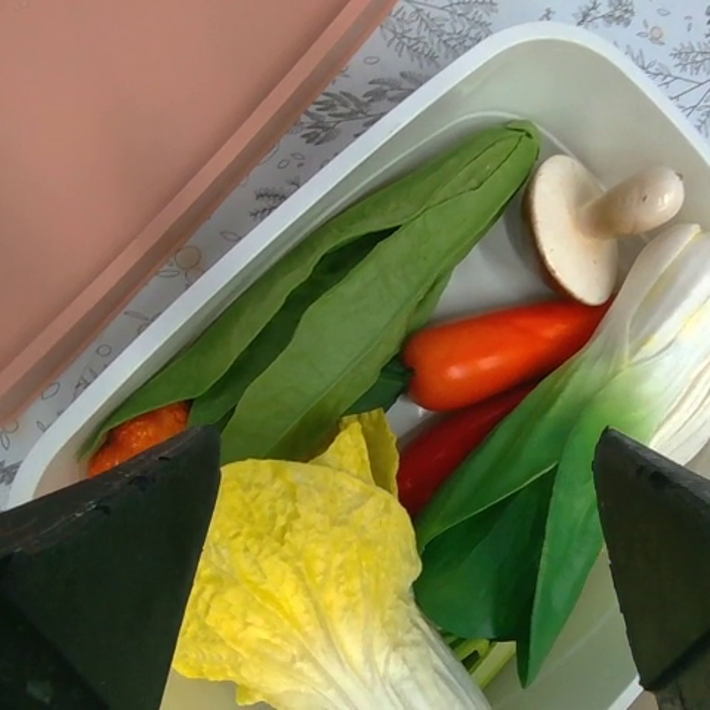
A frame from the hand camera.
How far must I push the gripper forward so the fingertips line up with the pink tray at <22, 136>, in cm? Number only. 18.3
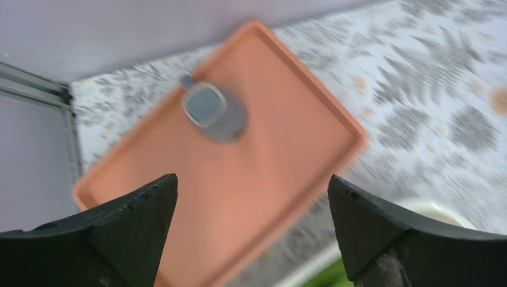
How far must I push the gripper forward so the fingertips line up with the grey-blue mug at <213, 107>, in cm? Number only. 11.9
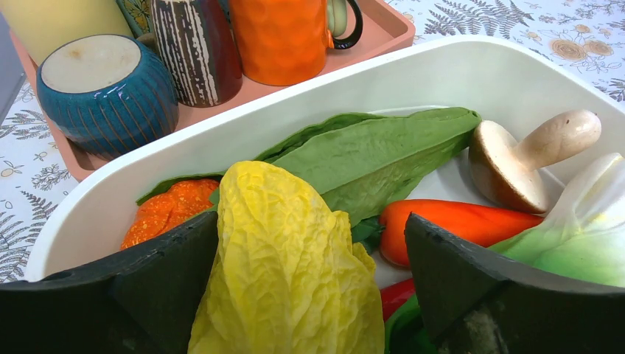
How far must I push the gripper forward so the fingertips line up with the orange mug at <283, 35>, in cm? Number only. 17.3
